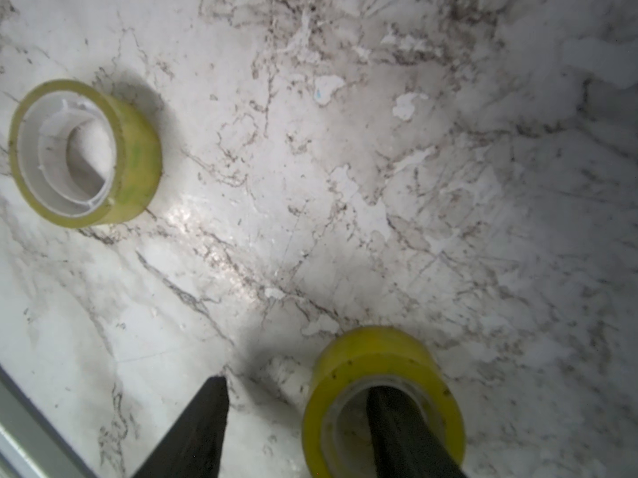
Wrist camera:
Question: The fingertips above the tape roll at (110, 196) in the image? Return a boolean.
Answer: false

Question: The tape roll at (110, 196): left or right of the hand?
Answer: left

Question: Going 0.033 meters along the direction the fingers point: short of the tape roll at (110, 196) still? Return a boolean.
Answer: false

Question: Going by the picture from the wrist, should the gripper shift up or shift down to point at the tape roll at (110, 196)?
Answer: up

